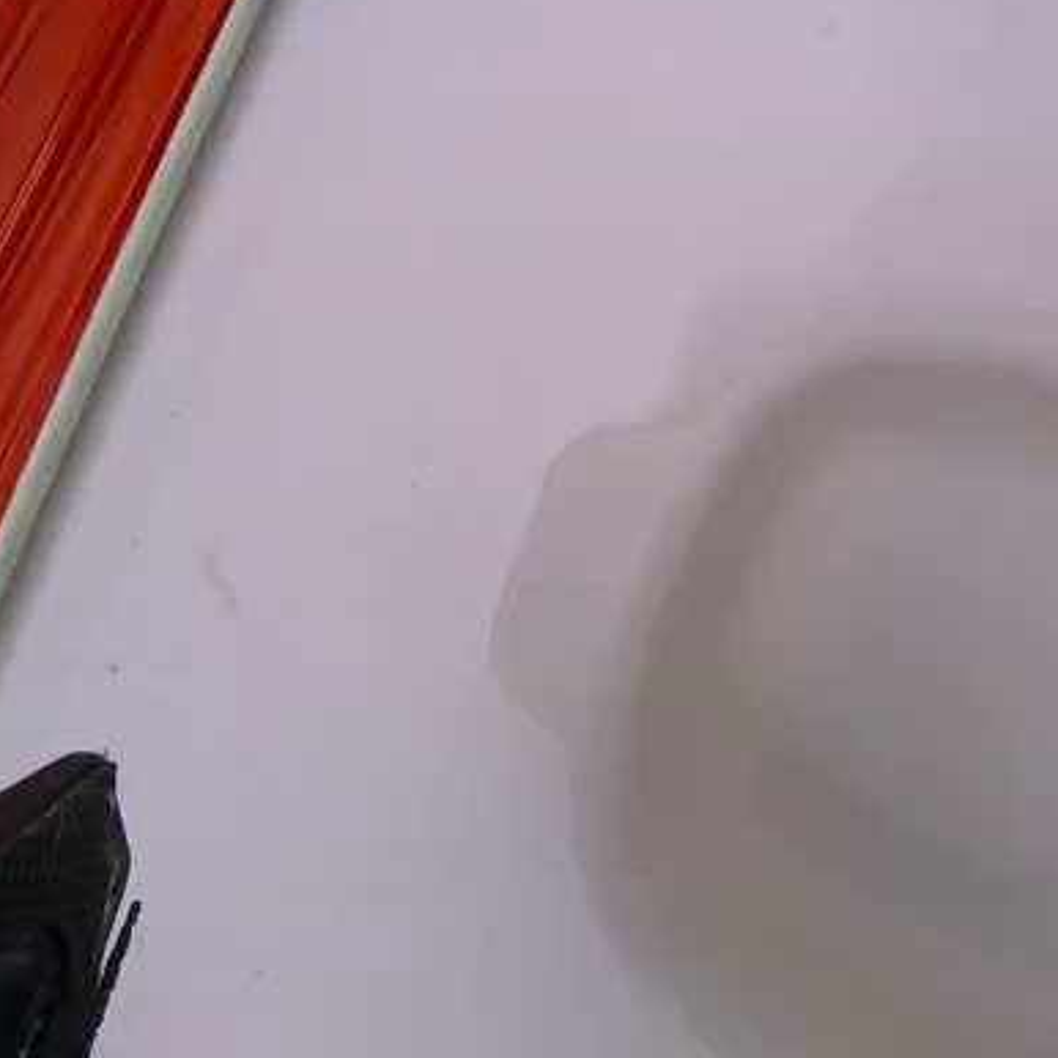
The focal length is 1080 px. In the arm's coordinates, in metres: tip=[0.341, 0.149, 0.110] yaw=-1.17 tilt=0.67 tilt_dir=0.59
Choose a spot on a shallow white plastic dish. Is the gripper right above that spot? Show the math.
Shallow white plastic dish: at (864, 631)
Going straight down, the gripper lands at: (737, 703)
Error right in the image ~ 0.028 m
Error up in the image ~ 0.015 m
Image right, in the arm's axes = (cos(yaw), sin(yaw)) = (cos(-1.17), sin(-1.17)) = (0.390, -0.921)
Image up, in the arm's axes = (-sin(yaw), cos(yaw)) = (0.921, 0.390)
Move = error right * image right + error up * image up = 0.028 * (0.390, -0.921) + 0.015 * (0.921, 0.390) = (0.025, -0.020) m
New position = tip + move = (0.341, 0.149) + (0.025, -0.020) = (0.366, 0.129) m
Length of the move = sqrt(0.025**2 + (-0.020)**2) = 0.032 m
Lined up (within 0.02 m)? 0.032 >= 0.02, so no
